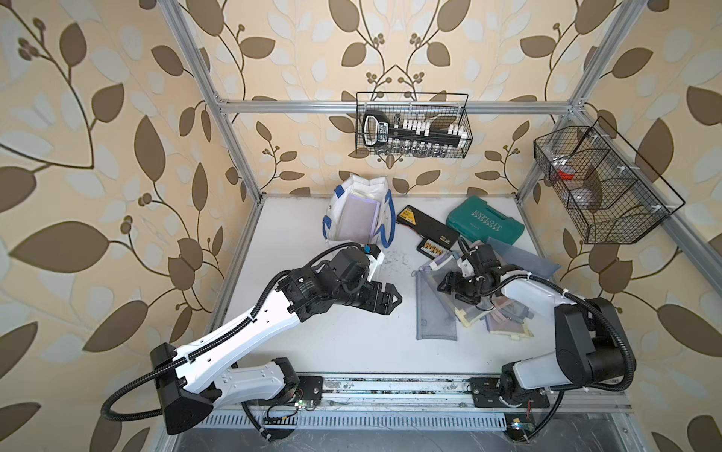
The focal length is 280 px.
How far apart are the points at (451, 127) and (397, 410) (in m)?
0.804
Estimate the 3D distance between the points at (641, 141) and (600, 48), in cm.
31.2
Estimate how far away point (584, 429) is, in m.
0.702
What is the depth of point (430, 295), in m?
0.927
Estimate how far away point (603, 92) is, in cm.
87.4
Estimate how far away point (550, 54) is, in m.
0.828
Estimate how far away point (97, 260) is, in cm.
55.6
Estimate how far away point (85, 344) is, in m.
0.532
